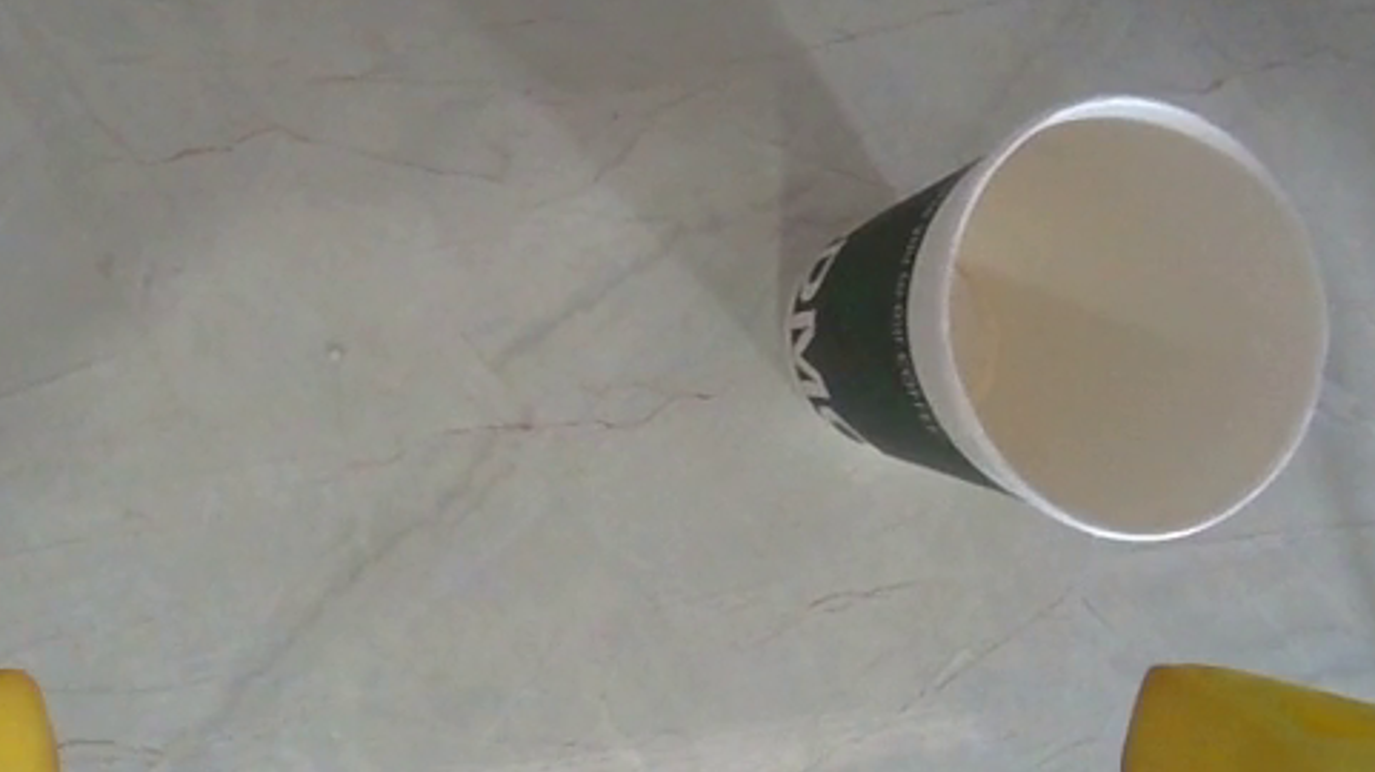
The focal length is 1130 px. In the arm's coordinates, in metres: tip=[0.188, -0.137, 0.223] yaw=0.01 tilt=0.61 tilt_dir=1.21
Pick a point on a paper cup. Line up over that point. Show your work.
Paper cup: at (1081, 330)
Where the gripper would land: (391, 528)
Gap right in the picture ≈ 0.171 m
Gap up in the picture ≈ 0.048 m
Picture right, in the arm's axes = (cos(yaw), sin(yaw)) = (cos(0.01), sin(0.01)) = (1.000, 0.010)
Picture up, in the arm's axes = (-sin(yaw), cos(yaw)) = (-0.010, 1.000)
Move = gap right · picture right + gap up · picture up = 0.171 · (1.000, 0.010) + 0.048 · (-0.010, 1.000) = (0.171, 0.050) m
Goal = tip + move = (0.188, -0.137) + (0.171, 0.050) = (0.359, -0.087) m
Distance to move = √(0.171² + 0.050²) = 0.178 m
Lined up already (within 0.02 m)? 0.178 ≥ 0.02, so no
